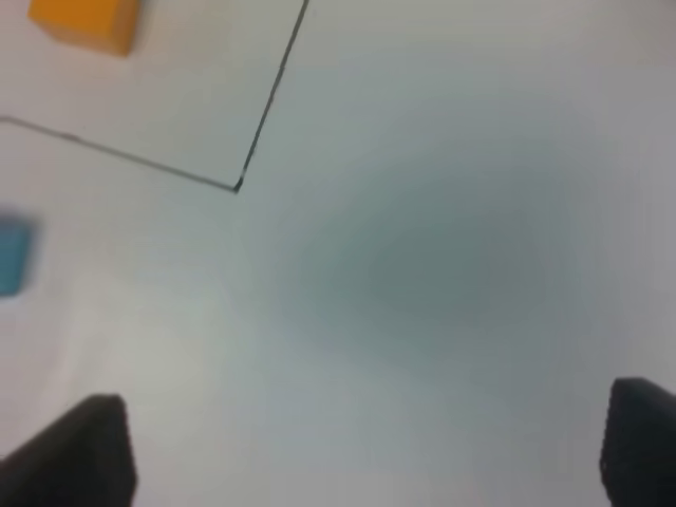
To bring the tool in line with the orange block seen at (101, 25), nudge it left.
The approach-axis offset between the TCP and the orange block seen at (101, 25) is 25 cm.
